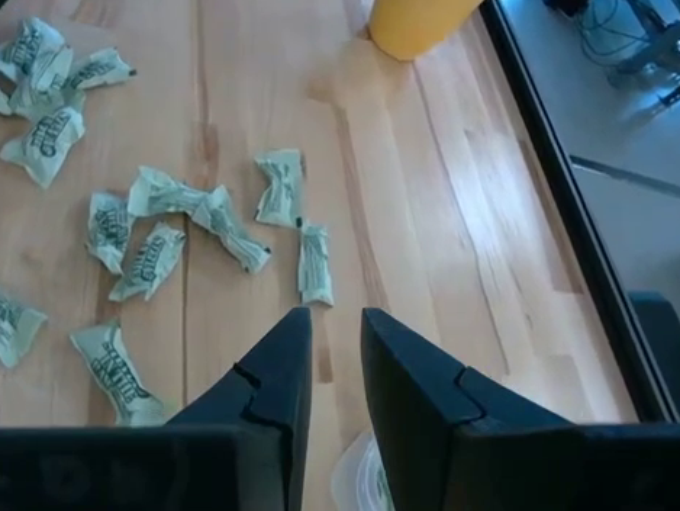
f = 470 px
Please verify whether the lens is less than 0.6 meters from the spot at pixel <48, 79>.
Yes.
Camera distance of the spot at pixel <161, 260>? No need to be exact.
It's 25 centimeters away.
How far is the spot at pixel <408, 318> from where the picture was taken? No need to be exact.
Roughly 32 centimeters.
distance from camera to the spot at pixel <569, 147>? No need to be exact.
About 242 centimeters.
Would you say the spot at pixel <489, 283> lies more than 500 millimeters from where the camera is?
No.
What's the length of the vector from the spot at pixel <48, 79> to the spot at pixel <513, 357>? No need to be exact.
About 36 centimeters.
